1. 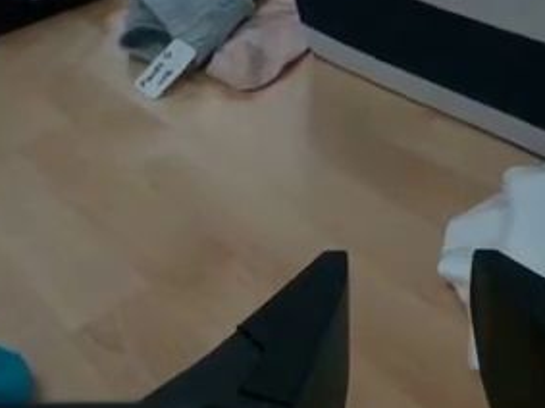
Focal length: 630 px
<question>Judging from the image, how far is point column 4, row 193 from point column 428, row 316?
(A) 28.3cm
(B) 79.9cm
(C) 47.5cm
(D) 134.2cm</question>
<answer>(A) 28.3cm</answer>
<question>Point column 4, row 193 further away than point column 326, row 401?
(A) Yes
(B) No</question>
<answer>(A) Yes</answer>
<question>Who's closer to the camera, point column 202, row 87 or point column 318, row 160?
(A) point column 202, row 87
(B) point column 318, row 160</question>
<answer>(B) point column 318, row 160</answer>
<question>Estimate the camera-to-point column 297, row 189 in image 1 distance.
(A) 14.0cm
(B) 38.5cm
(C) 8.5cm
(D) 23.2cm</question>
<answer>(B) 38.5cm</answer>
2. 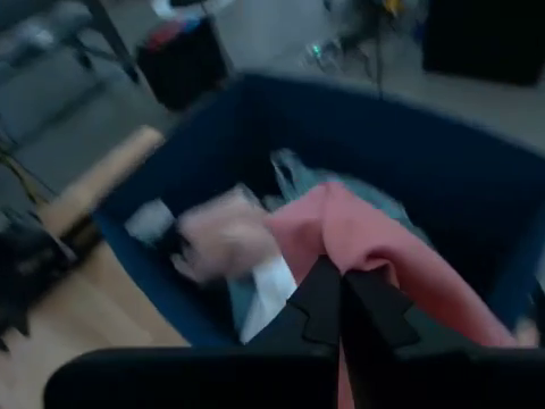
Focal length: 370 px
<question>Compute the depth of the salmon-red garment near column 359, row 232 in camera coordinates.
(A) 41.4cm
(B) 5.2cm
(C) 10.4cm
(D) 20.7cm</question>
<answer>(C) 10.4cm</answer>
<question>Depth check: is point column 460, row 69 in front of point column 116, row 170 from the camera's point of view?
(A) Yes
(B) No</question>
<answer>(B) No</answer>
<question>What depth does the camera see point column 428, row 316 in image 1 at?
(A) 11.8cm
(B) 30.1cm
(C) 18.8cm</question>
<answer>(B) 30.1cm</answer>
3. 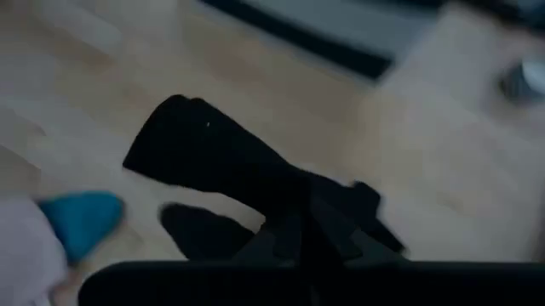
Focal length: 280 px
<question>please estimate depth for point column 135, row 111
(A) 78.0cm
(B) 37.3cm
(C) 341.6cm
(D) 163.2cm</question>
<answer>(B) 37.3cm</answer>
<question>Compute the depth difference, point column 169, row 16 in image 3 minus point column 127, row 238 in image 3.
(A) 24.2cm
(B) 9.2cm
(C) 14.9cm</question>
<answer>(B) 9.2cm</answer>
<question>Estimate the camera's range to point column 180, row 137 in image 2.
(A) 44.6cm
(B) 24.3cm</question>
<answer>(A) 44.6cm</answer>
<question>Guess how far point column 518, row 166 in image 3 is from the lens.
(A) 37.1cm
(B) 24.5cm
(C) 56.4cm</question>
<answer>(A) 37.1cm</answer>
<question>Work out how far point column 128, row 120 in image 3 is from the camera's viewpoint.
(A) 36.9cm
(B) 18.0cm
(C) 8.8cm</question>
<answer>(A) 36.9cm</answer>
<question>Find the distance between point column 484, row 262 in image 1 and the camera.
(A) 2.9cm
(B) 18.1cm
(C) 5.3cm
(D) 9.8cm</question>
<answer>(D) 9.8cm</answer>
